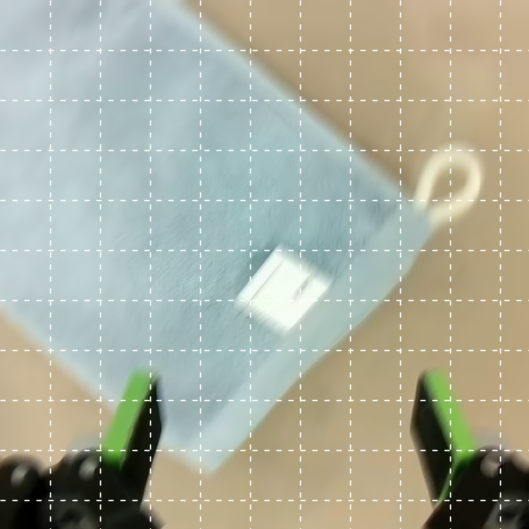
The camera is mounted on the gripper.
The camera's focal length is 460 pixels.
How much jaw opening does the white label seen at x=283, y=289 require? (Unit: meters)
0.030

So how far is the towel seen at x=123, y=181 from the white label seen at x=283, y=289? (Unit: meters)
0.089

